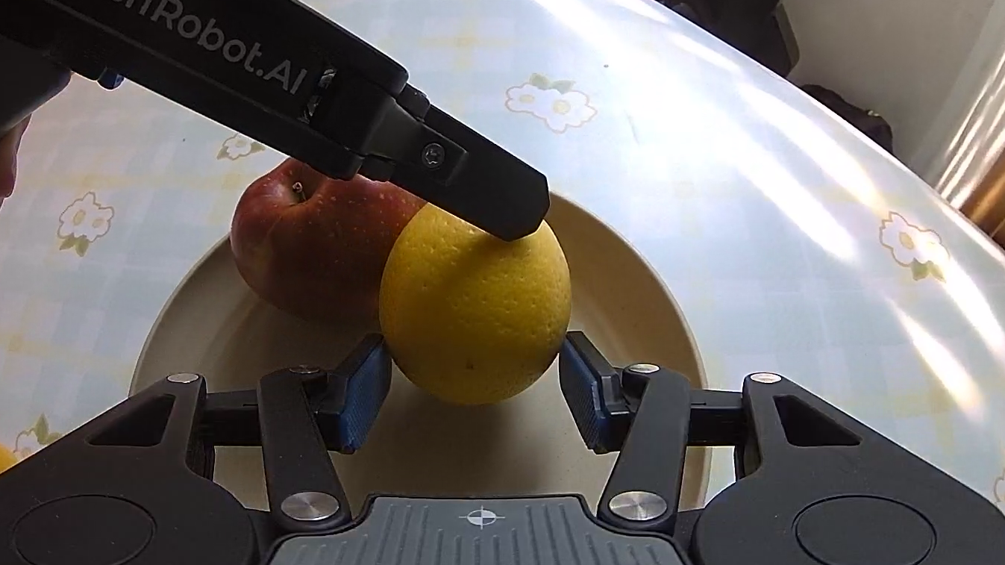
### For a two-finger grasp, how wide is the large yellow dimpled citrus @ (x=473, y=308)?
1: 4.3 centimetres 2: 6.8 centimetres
1

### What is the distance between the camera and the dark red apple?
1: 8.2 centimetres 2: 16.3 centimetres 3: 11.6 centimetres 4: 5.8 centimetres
2

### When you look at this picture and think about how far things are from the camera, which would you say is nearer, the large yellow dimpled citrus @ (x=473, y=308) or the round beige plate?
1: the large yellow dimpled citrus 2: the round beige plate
1

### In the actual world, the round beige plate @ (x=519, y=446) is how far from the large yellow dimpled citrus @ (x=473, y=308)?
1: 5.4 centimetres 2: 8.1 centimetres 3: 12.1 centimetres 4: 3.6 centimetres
2

